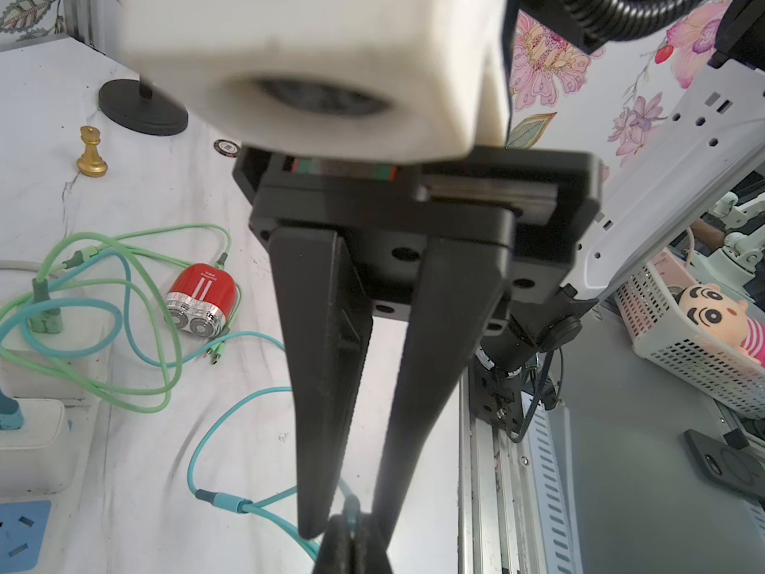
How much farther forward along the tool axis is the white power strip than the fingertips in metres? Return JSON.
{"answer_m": 0.066}
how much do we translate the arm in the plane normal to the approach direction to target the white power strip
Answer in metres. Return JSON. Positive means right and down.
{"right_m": -0.185, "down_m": 0.106}
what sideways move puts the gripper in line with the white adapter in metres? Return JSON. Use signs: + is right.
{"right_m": -0.168}
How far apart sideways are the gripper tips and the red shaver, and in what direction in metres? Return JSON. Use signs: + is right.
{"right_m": -0.138}
